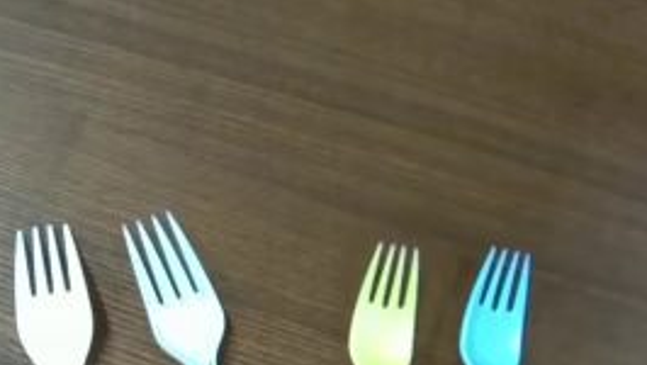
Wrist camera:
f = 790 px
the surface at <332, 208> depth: 330 mm
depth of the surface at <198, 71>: 333 mm
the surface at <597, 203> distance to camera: 365 mm
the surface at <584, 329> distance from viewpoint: 343 mm
